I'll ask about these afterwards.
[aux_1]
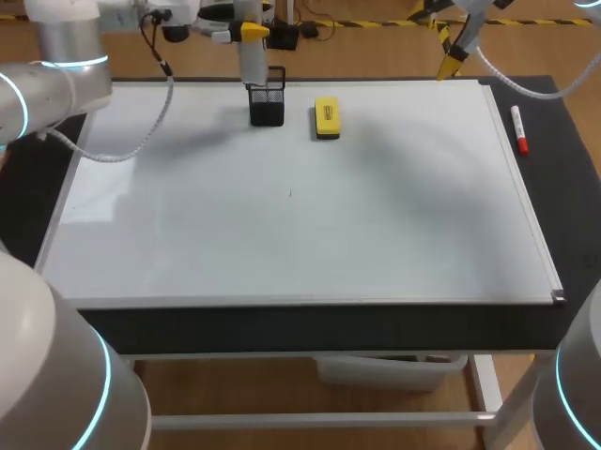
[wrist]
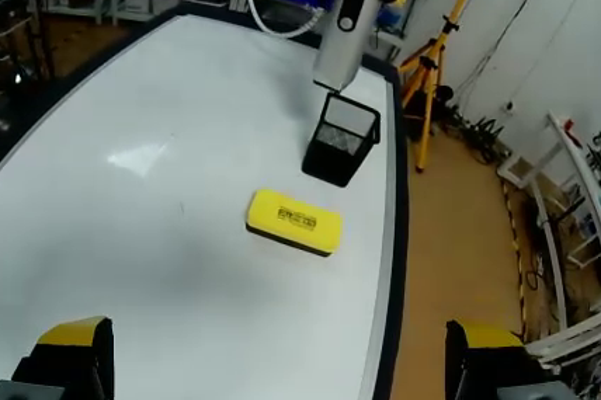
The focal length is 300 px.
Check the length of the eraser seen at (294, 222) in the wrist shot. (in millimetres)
about 112 millimetres
